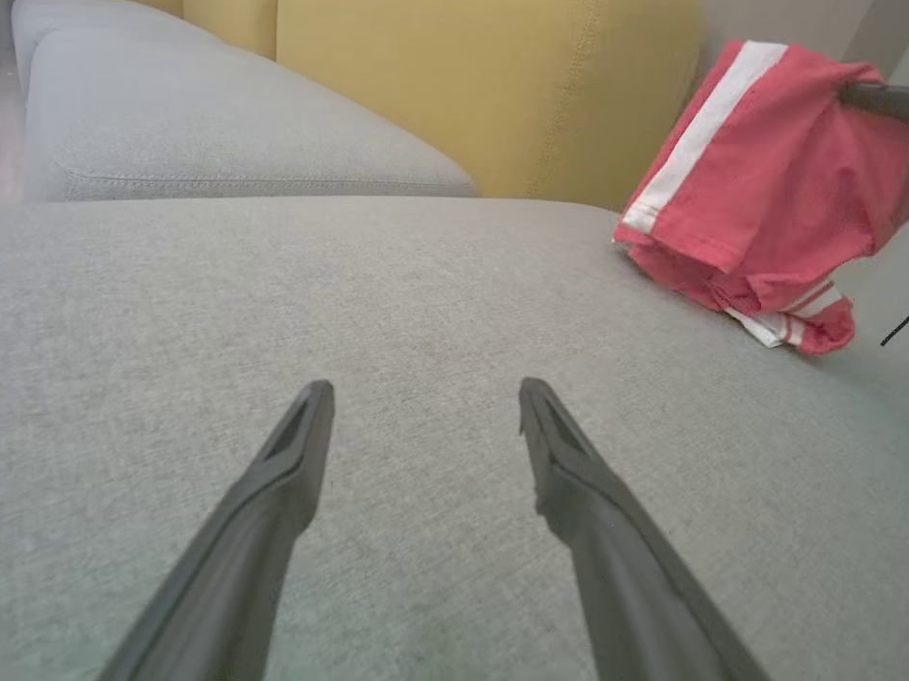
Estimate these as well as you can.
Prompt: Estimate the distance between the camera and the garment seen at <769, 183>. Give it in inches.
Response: Roughly 11.7 inches.

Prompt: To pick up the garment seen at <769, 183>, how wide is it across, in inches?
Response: Roughly 6.1 inches.

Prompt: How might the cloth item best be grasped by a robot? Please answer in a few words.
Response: Pinch it gently by an edge.

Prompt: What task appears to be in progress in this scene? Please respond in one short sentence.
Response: A piece of fabric appears to be being handled or folded on a sofa.

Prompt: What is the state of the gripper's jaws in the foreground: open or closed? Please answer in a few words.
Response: They are open.

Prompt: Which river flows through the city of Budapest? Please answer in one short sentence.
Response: The Danube flows through Budapest.

